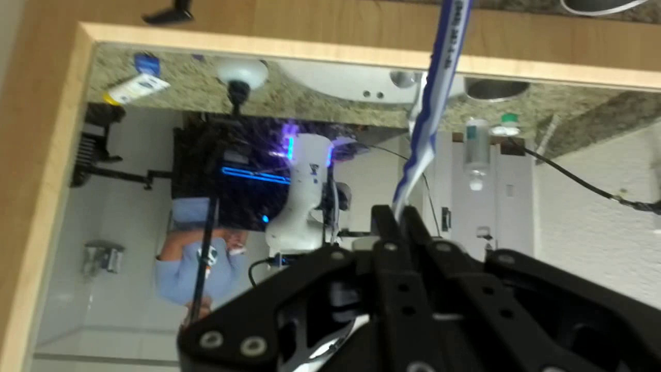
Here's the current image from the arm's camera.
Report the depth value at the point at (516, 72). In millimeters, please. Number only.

388

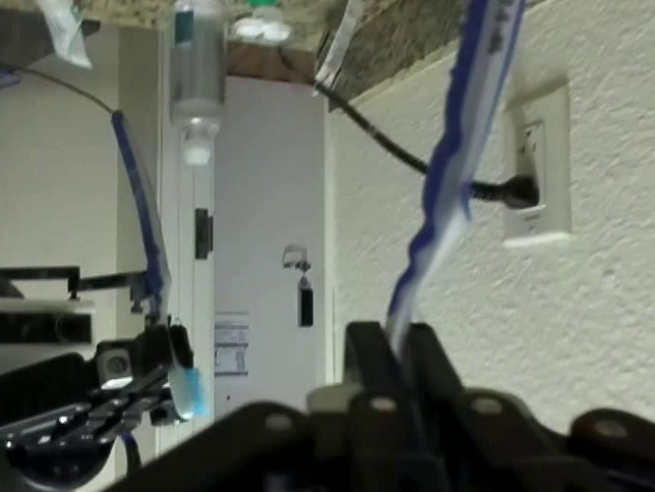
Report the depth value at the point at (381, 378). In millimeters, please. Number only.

139

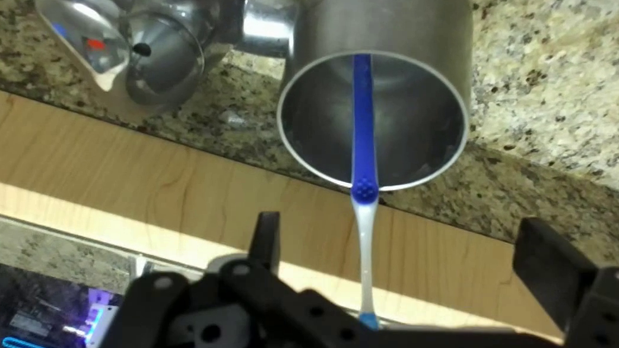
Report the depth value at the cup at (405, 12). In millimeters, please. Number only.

167

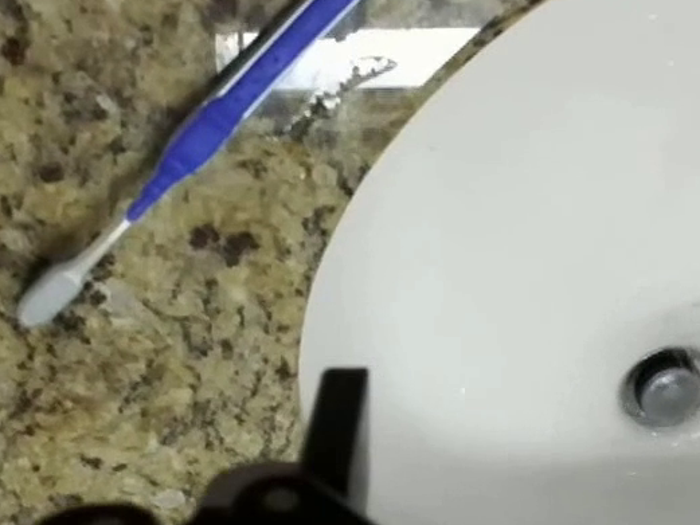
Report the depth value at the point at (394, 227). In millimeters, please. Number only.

326

